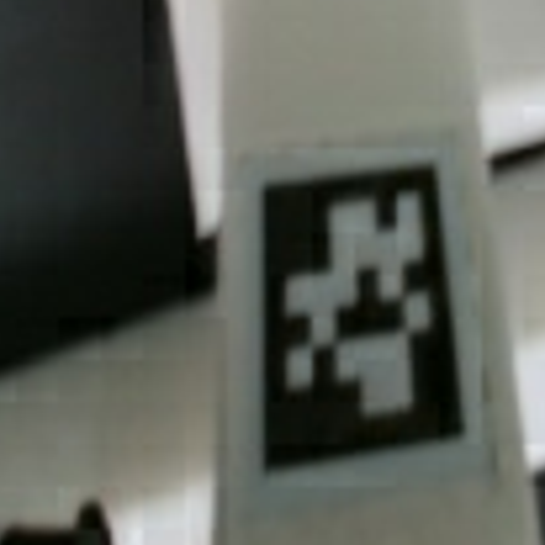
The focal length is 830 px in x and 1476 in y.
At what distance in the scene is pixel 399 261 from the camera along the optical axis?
89 millimetres

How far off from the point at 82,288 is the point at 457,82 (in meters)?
0.108

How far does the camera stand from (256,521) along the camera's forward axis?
0.081m

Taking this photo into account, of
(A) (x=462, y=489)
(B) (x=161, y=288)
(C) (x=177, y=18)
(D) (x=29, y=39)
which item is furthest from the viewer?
(B) (x=161, y=288)

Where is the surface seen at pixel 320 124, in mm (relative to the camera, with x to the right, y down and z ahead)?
(5, -10, 96)

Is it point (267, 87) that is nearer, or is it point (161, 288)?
point (267, 87)

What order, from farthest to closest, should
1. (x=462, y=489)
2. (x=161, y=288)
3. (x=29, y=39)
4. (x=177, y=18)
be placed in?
(x=161, y=288) → (x=29, y=39) → (x=177, y=18) → (x=462, y=489)

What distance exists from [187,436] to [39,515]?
0.028m

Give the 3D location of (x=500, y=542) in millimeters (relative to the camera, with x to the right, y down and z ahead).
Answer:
(21, 14, 77)

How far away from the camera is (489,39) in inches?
5.87

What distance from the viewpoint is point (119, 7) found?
0.162 meters

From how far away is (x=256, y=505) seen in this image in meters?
0.081

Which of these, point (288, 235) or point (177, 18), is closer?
point (288, 235)

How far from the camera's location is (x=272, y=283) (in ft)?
0.292

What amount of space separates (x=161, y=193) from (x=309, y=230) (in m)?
0.090

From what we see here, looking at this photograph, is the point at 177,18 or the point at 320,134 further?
the point at 177,18

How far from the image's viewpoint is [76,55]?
6.50 inches

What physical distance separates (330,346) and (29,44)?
97mm

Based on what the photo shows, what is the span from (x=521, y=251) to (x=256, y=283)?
0.311 feet

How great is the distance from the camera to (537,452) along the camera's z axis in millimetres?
170

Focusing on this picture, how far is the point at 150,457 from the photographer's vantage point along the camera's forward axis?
172mm

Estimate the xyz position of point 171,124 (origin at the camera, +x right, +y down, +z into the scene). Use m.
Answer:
(-0.020, -0.017, 0.172)

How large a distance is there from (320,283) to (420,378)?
0.012 meters
